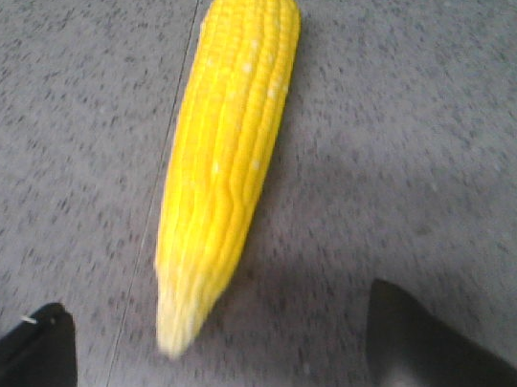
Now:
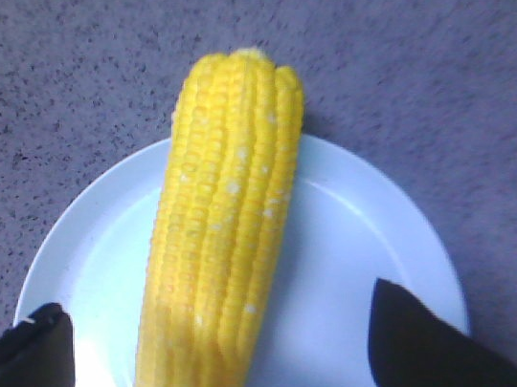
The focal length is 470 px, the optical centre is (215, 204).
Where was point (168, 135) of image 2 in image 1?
out of view
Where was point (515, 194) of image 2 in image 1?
[30, 232]
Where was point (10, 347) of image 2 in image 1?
on the gripper
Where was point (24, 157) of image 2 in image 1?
out of view
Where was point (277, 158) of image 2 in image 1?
moved
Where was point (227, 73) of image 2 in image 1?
moved
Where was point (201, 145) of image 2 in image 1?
moved
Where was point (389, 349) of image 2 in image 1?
on the gripper
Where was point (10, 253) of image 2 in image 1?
out of view
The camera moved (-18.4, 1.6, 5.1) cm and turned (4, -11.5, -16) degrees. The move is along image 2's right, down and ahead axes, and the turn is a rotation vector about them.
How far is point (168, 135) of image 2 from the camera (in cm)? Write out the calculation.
Same point in image 1: out of view, so can't triangulate
Estimated depth ≈ 24.4 cm
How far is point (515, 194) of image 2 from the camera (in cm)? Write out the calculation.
Same point in image 1: (30, 232)
Lens distortion: small
Corrected for the turn = (30, 232) rotated by (-4, 11.5, 16) degrees = (126, 225)
Shift in x = 126 - 515 = -389 px
Pixels from centre = 126 - 215 = -89 px
Depth = (focal length · move right - pixels from centre · move ahead) / shift = (470 · (-18.4) - (-89) · 5.1) / (-389) = (-8648 - (-453.9)) / (-389) = -8194.1 / (-389) = 21.1 cm
